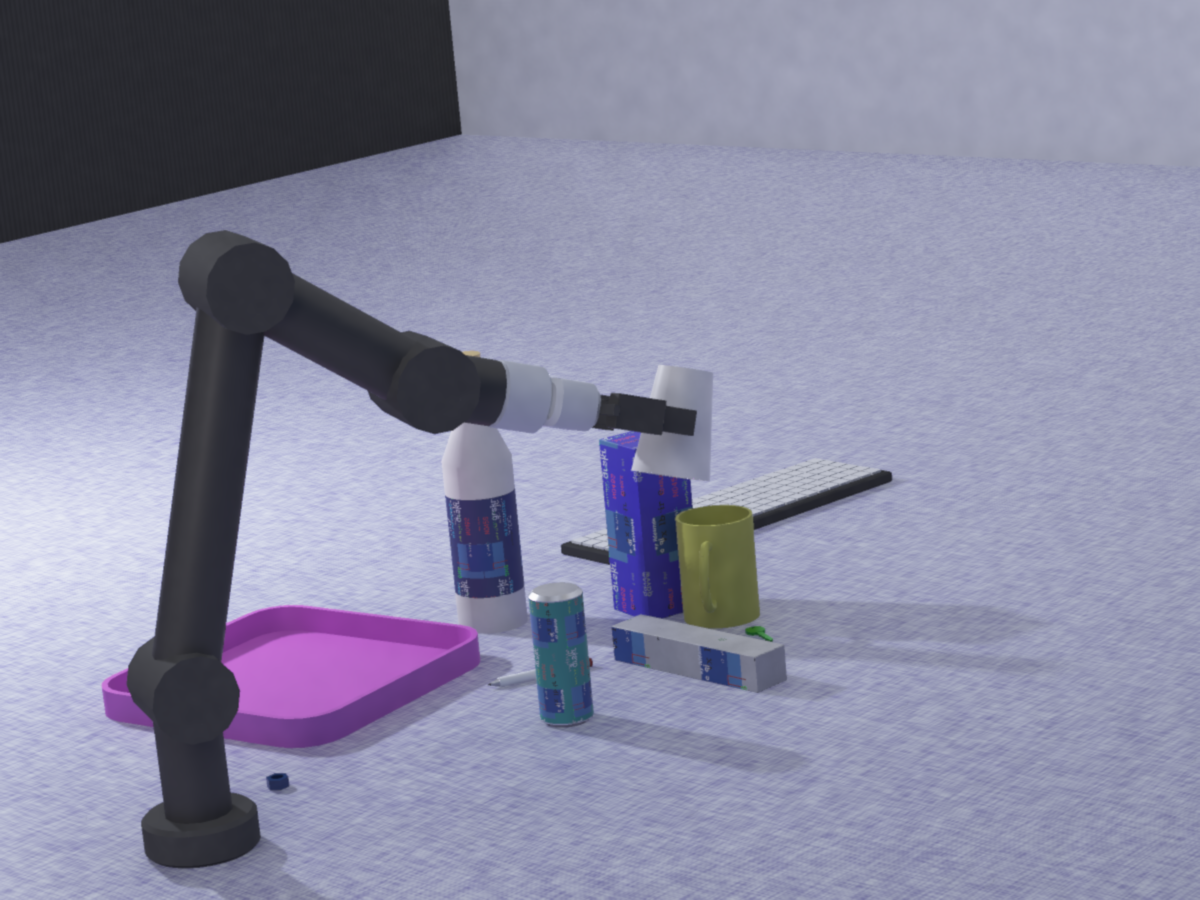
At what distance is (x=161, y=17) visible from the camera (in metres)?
6.256

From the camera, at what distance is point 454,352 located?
262.2 cm

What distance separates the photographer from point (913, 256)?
16.547ft

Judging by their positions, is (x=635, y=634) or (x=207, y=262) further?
(x=635, y=634)

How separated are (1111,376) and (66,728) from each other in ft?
5.531

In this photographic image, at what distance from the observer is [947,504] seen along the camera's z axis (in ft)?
11.615

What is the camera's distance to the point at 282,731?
9.521 feet

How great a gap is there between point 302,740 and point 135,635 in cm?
47.7

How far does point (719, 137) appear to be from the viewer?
6434 millimetres

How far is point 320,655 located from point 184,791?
56.2cm

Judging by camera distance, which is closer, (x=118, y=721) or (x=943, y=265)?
(x=118, y=721)

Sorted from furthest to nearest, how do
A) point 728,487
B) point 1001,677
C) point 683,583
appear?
point 728,487 > point 683,583 > point 1001,677

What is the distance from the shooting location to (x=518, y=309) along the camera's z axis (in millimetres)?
4898

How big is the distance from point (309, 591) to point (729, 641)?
637mm

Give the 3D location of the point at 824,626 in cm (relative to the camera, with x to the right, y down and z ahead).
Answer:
(23.6, 18.6, 312.8)

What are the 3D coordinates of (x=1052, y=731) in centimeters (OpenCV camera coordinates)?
(42.1, 26.2, 276.4)

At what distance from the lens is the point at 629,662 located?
3.063m
